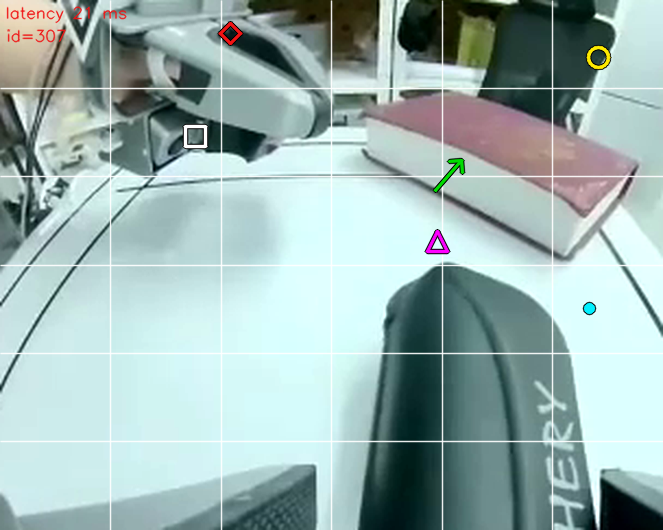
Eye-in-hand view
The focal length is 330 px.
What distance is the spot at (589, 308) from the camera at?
The range from the camera to the spot at (589, 308) is 15.8 cm.
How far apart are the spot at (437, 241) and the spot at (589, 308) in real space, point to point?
The straight-line distance between the spot at (437, 241) and the spot at (589, 308) is 11.3 cm.
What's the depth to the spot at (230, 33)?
From where the picture was taken, the spot at (230, 33) is about 20.4 cm away.
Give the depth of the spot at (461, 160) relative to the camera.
Along the camera's viewing axis, the spot at (461, 160) is 22.6 cm out.
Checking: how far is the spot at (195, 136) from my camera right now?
The distance from the camera to the spot at (195, 136) is 24.8 cm.
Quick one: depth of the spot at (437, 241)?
The estimated depth of the spot at (437, 241) from the camera is 22.1 cm.
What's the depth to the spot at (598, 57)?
From the look of it, the spot at (598, 57) is 79.5 cm from the camera.
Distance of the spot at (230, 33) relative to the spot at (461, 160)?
The segment joining the spot at (461, 160) and the spot at (230, 33) has a length of 17.8 cm.
